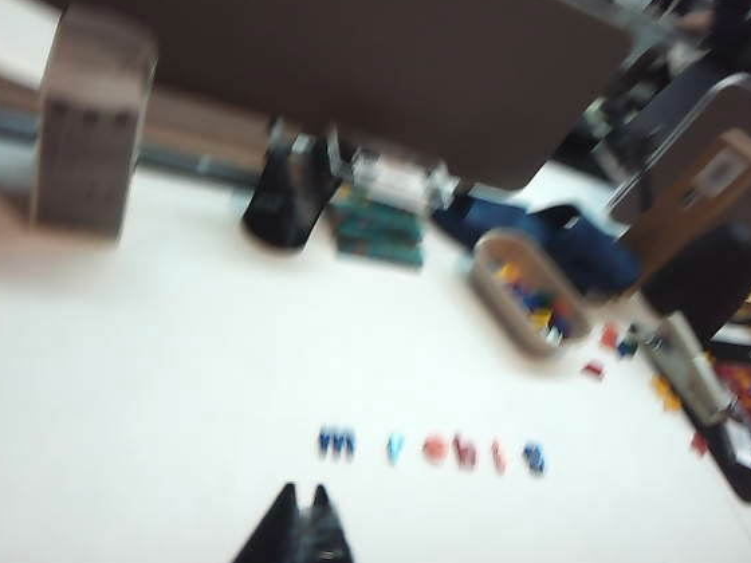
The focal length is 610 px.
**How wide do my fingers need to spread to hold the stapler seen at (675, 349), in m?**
approximately 0.056 m

